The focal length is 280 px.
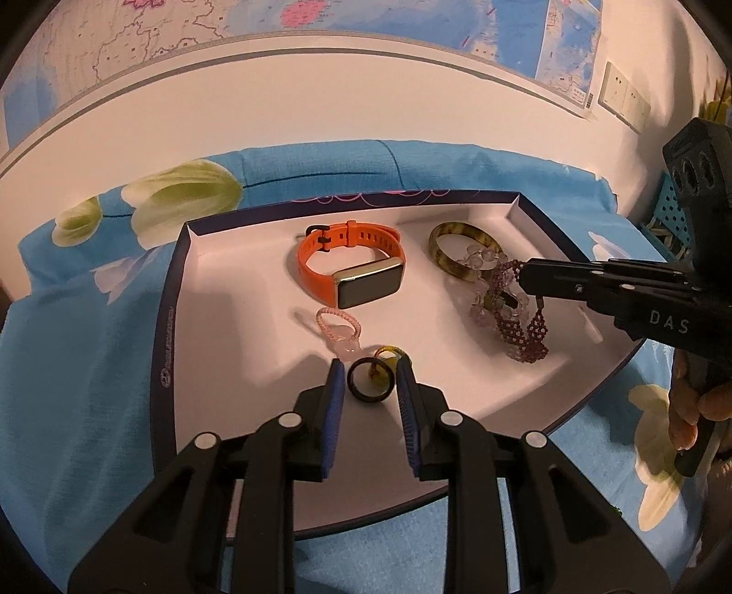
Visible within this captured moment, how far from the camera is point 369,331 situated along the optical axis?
154mm

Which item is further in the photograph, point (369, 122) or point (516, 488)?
point (369, 122)

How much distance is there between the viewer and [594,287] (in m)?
0.109

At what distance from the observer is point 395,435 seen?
11.8 centimetres

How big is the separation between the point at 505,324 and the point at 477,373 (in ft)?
0.113

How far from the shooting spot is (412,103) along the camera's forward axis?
0.233 metres

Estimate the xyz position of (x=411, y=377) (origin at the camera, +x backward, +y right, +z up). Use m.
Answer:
(-0.102, 0.016, -0.031)

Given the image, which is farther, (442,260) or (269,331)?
(442,260)

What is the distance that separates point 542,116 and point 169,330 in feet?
1.487

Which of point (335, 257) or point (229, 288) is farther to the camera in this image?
point (335, 257)

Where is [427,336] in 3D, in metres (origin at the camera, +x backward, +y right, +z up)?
(-0.156, 0.033, -0.024)

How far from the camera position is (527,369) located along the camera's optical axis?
0.145 metres

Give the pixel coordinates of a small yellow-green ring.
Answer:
[387, 354]

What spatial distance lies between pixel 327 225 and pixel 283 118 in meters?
0.127

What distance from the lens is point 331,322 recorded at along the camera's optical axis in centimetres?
15.4

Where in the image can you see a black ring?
(369, 379)

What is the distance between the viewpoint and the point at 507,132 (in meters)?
0.282

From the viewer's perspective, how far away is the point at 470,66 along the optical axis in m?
0.208

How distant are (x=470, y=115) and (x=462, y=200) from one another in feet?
0.419
